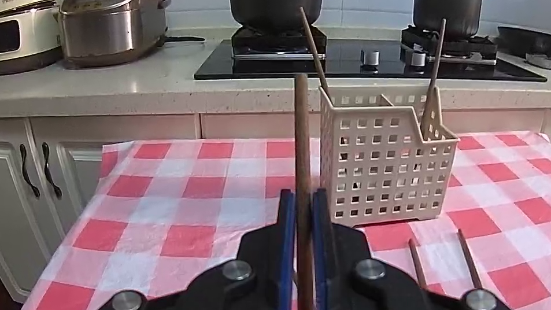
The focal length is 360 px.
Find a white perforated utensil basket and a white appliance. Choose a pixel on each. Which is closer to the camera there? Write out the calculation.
White perforated utensil basket: pixel (380, 172), depth ≈ 37.1 cm
White appliance: pixel (23, 36), depth ≈ 71.0 cm
Compare the depths: 37.1 < 71.0
Answer: white perforated utensil basket
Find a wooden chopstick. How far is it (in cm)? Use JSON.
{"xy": [303, 157], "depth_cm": 14.6}
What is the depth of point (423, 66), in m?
0.767
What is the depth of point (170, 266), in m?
0.324
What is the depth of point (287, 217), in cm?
10.5
